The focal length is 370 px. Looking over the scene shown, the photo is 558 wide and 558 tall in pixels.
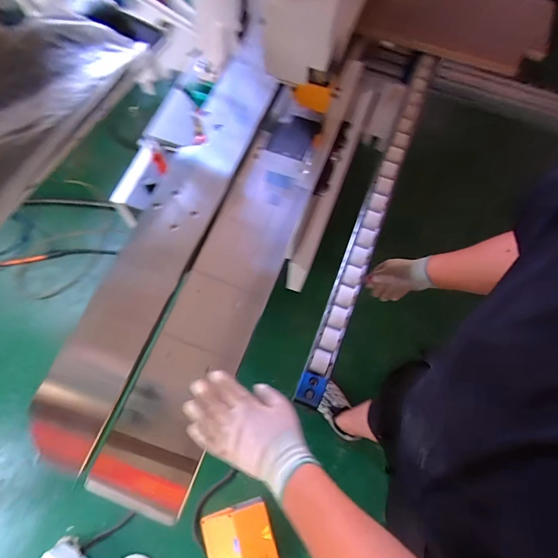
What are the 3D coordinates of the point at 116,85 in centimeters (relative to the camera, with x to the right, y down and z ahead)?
(-22.2, -26.3, 50.9)

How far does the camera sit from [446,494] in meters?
0.367

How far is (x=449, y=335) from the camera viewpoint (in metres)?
1.545

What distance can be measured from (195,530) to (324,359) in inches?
44.40

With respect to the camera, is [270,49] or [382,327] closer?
[270,49]

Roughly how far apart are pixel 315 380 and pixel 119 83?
50.8 centimetres

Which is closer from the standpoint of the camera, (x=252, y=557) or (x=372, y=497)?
(x=252, y=557)

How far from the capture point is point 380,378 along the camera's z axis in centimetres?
158.3

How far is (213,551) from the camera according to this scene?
119.0 cm

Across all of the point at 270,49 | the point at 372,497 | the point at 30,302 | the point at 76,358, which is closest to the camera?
the point at 270,49

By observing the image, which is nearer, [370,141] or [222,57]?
[222,57]

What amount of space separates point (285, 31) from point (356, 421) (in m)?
1.102

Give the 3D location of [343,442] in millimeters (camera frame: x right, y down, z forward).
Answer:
(235, 598, 1368)

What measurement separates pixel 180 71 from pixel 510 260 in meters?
1.810

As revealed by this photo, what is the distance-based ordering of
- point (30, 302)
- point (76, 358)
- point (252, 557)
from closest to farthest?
point (252, 557)
point (30, 302)
point (76, 358)

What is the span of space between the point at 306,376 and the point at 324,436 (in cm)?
92.3

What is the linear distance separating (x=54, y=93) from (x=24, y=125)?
0.195ft

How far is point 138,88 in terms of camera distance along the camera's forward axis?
6.184 feet

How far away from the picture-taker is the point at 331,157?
79.7 cm

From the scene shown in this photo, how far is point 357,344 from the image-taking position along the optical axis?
1.592 m

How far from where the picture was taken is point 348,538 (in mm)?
370

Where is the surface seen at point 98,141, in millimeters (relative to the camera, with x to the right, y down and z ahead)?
(-811, -616, 1677)

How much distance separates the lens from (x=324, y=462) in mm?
1334
